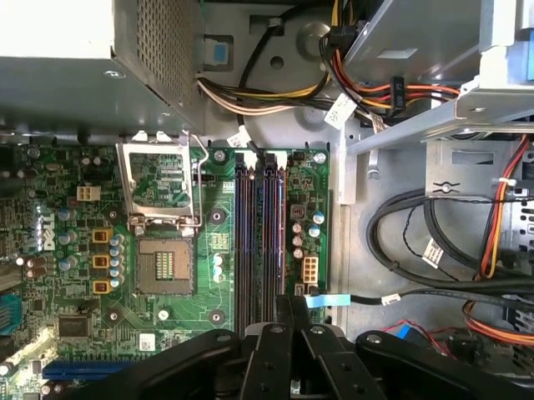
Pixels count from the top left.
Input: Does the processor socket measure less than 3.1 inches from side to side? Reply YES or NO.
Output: YES
